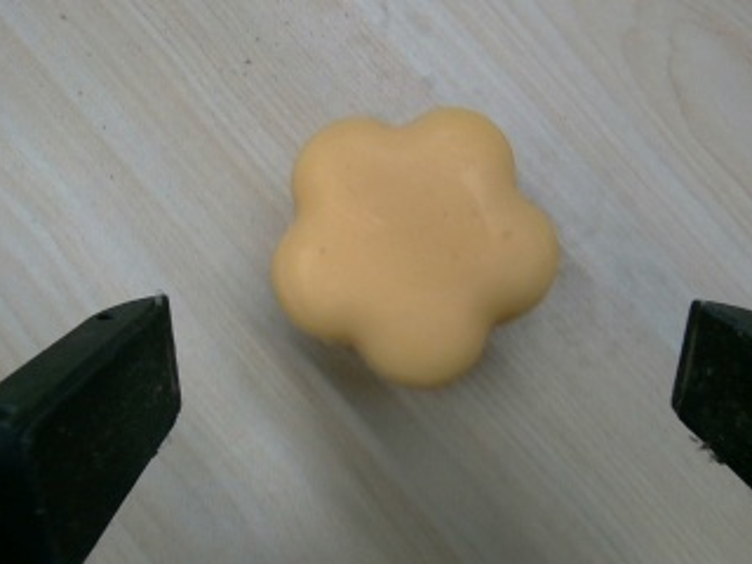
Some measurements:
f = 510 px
**Question:** The orange flower-shaped soap at (417, 252): how wide?
**Answer:** 2.5 in.

